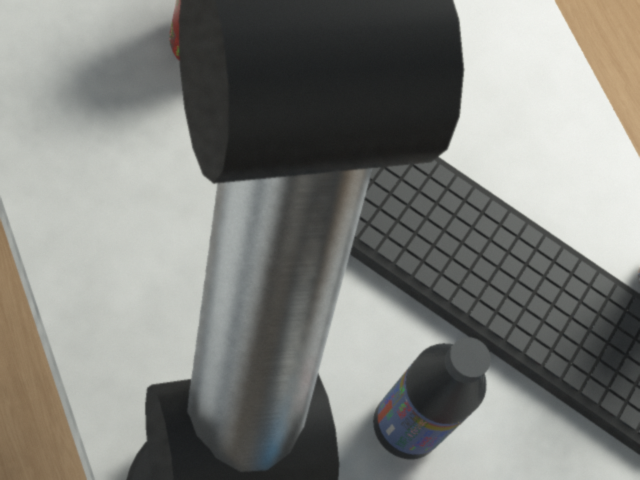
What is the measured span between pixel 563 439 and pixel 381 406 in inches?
6.56

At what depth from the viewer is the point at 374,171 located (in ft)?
3.590

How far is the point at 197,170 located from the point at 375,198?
0.157 meters

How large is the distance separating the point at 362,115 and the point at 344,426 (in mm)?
514

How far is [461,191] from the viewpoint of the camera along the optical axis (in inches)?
43.52

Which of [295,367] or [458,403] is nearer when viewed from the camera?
[295,367]

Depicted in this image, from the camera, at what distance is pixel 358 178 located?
1.921 ft

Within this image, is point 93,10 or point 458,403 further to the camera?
point 93,10

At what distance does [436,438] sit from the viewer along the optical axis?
0.953m

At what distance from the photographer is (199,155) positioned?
0.574 meters

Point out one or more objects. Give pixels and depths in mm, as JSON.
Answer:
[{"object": "keyboard", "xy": [508, 288], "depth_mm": 1073}]

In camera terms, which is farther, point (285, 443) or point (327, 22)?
point (285, 443)

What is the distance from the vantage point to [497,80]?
1.190 metres

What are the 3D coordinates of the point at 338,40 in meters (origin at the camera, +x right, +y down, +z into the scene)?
(0.008, -0.084, 0.519)

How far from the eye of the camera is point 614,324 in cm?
108.2

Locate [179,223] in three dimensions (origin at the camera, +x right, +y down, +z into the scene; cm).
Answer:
(-11.9, -1.4, 104.9)

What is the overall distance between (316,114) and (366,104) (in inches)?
0.89

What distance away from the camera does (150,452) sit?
828 millimetres
